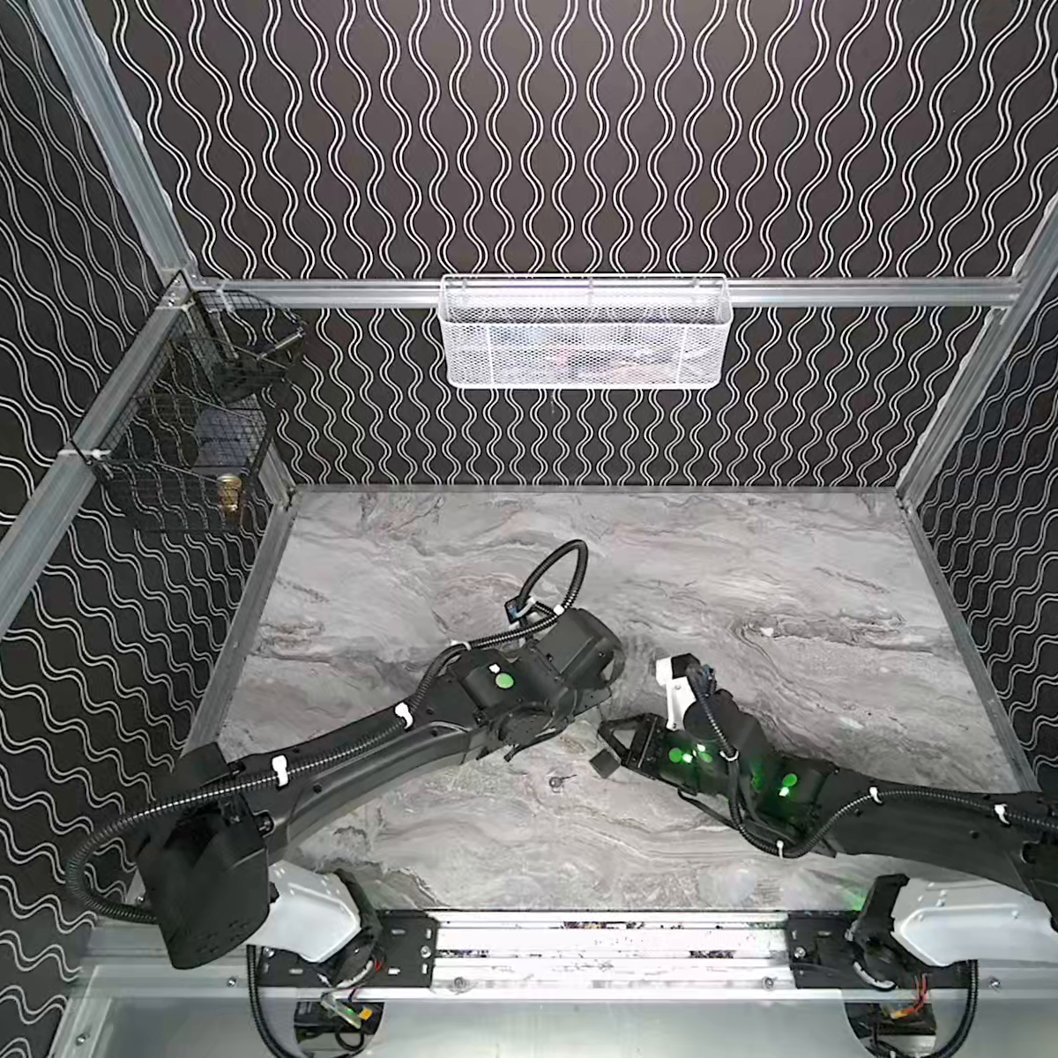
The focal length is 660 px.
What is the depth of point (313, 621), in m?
1.044
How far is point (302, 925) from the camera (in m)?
0.566
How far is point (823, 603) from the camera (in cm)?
106.8
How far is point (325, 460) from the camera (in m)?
1.218
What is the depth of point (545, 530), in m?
1.163
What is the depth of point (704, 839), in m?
0.835
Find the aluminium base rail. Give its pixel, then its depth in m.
(574, 955), 0.769 m
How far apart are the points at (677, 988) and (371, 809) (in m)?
0.431
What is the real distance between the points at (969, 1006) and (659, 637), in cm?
55.8
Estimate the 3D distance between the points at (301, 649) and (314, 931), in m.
0.501
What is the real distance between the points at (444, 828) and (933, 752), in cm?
67.5
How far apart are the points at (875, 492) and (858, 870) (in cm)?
69.7
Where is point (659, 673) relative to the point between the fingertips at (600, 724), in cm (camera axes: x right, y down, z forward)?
6.8, -6.9, -3.3
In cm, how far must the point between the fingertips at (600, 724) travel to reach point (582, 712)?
10.6
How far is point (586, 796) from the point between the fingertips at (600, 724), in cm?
12.9
